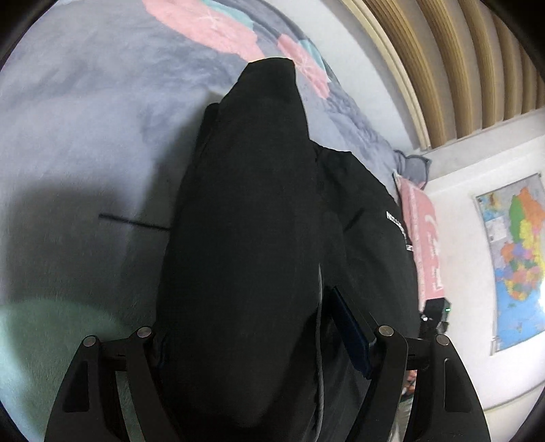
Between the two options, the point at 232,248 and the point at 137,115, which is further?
the point at 137,115

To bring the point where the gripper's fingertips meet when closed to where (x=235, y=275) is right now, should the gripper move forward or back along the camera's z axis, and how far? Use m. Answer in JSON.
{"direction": "back", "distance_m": 0.053}

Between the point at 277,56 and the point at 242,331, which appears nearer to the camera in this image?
the point at 242,331

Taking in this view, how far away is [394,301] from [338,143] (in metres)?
0.359

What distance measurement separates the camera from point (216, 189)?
0.296 ft

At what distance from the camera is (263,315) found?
7.7 centimetres

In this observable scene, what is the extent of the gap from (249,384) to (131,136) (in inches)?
5.63

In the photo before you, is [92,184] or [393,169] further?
[393,169]

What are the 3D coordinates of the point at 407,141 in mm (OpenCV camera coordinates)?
(708, -459, 839)

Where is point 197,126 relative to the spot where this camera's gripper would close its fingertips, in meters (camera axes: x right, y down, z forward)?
(-0.055, -0.115, 0.010)

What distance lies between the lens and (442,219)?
90.1 cm

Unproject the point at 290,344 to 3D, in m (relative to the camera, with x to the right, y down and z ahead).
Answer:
(0.009, 0.049, 0.080)

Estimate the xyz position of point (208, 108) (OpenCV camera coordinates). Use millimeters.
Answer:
(-51, -102, 149)

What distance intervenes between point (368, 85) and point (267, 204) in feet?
2.728

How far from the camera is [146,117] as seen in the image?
0.358 ft

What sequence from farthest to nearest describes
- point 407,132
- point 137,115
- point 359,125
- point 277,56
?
point 407,132 > point 359,125 > point 277,56 > point 137,115

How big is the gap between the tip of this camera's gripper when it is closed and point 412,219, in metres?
0.861

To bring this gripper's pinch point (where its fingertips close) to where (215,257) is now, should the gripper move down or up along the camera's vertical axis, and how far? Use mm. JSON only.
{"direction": "up", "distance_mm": 24}

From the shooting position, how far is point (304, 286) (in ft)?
0.306

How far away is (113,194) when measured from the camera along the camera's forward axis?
0.304ft

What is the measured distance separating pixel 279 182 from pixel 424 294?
2.808 feet

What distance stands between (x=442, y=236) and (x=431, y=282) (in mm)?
426

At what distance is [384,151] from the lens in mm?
773

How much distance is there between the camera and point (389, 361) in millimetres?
51

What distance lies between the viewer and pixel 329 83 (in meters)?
0.501

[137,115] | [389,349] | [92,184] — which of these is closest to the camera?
[389,349]

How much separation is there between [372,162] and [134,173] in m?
0.702
